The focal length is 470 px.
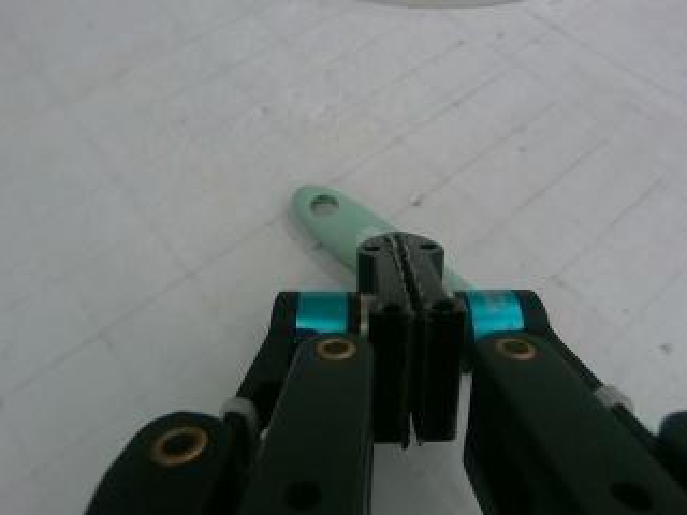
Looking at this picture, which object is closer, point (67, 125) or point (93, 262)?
point (93, 262)

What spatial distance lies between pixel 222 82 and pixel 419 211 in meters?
0.078

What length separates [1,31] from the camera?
16.2 cm

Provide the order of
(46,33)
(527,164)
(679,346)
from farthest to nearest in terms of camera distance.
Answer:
(46,33), (527,164), (679,346)

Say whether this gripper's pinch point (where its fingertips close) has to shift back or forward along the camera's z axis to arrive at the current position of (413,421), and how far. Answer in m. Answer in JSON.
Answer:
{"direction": "back", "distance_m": 0.031}

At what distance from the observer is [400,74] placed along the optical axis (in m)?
0.153

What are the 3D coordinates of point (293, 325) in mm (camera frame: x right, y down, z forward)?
(-9, 12, 83)

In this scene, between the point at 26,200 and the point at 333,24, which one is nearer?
the point at 26,200

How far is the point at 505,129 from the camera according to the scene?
5.56 inches

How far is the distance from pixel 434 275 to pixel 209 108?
0.098 meters

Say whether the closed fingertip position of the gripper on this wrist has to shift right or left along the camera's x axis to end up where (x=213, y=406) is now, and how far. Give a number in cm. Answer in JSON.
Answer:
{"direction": "left", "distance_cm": 3.9}

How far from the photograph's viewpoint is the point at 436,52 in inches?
6.21

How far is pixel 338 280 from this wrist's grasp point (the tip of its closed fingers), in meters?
0.013

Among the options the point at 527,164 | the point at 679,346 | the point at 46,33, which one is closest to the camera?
the point at 679,346

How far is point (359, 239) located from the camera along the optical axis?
0.121 meters

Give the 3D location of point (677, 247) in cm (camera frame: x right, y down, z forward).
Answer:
(8.8, -0.3, 12.2)

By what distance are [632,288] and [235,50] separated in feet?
0.462

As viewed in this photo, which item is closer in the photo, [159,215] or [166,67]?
[159,215]

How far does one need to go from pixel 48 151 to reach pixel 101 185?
0.023 meters

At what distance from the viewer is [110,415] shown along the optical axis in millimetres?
101

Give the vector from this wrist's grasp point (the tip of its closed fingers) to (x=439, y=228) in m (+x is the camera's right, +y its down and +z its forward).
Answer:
(0.015, -0.016, 0.012)

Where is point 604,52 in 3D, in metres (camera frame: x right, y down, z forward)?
(0.090, -0.071, 0.159)

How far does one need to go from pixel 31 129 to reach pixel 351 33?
0.352 ft

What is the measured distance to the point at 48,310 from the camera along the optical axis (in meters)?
0.113

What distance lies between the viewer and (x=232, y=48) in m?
0.158

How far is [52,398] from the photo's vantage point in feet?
0.338

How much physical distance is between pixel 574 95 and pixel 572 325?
0.080m
